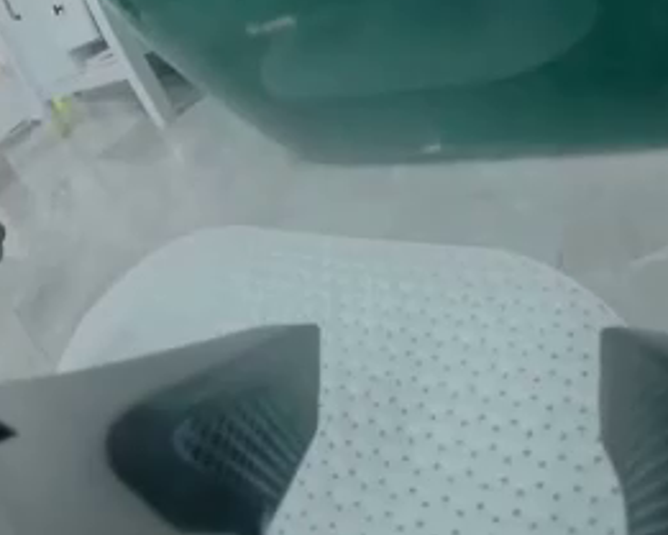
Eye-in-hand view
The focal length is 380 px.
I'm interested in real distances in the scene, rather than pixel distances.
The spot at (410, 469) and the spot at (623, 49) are 16 inches apart.
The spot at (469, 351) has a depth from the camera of 12 inches.
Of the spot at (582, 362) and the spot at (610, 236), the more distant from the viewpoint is the spot at (610, 236).
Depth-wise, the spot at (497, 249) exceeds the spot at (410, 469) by 3 inches.
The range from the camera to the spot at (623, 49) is 10 inches.
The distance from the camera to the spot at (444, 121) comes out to 16 inches.
